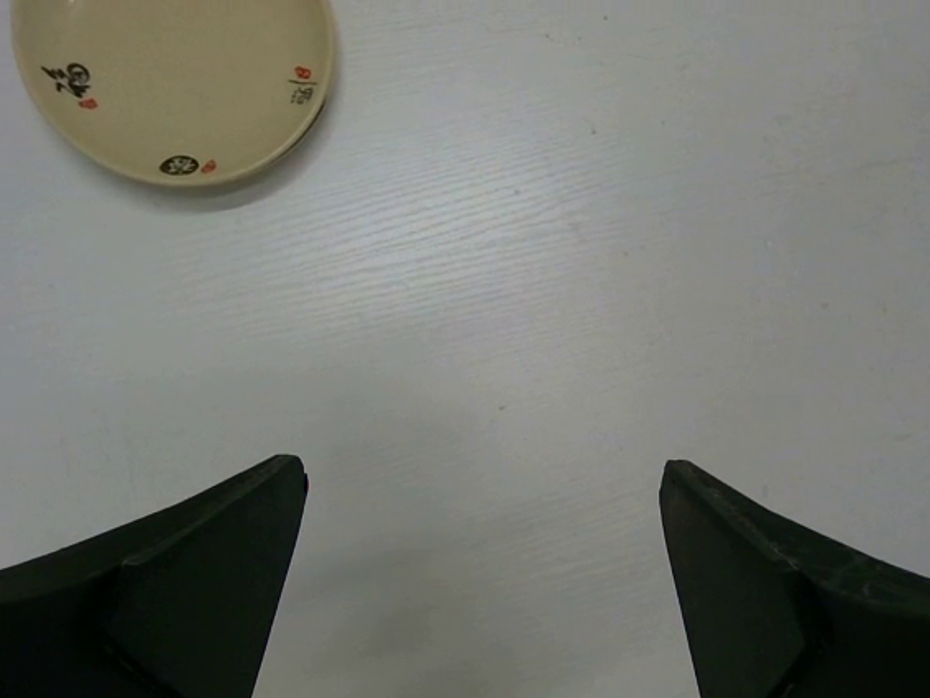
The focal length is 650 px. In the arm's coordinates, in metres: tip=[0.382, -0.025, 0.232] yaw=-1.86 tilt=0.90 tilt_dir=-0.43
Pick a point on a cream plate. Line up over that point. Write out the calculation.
Cream plate: at (176, 91)
Spot straight below the gripper: (430, 431)
Gap right in the picture ≈ -0.134 m
Gap up in the picture ≈ 0.180 m
Picture right, in the arm's axes = (cos(yaw), sin(yaw)) = (cos(-1.86), sin(-1.86)) = (-0.285, -0.958)
Picture up, in the arm's axes = (-sin(yaw), cos(yaw)) = (0.958, -0.285)
Move = gap right × picture right + gap up × picture up = -0.134 × (-0.285, -0.958) + 0.180 × (0.958, -0.285) = (0.211, 0.077) m
Goal = tip + move = (0.382, -0.025) + (0.211, 0.077) = (0.593, 0.052) m
Length of the move = √(0.211² + 0.077²) = 0.225 m
Lined up to begin with (within 0.02 m)? 0.225 ≥ 0.02, so no
